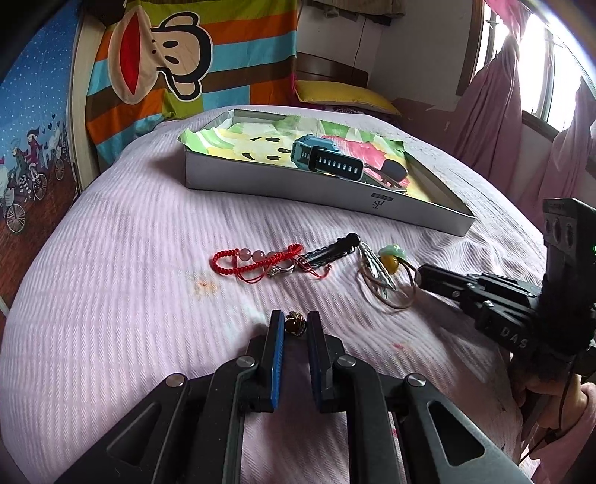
> Which object lies further away from the lens, the point at (x=482, y=241) or the point at (x=205, y=204)?
(A) the point at (x=482, y=241)
(B) the point at (x=205, y=204)
A
> What's the camera depth reading for the point at (x=233, y=206)?
(A) 176 mm
(B) 78 mm
(C) 117 mm
A
> distance from camera to the point at (x=390, y=118)?
(A) 1160 mm
(B) 4884 mm
(C) 2380 mm
(D) 10023 mm
A
> For this image, determine the depth of the point at (x=114, y=235).
(A) 211 mm
(B) 103 mm
(C) 893 mm
(D) 434 mm
B
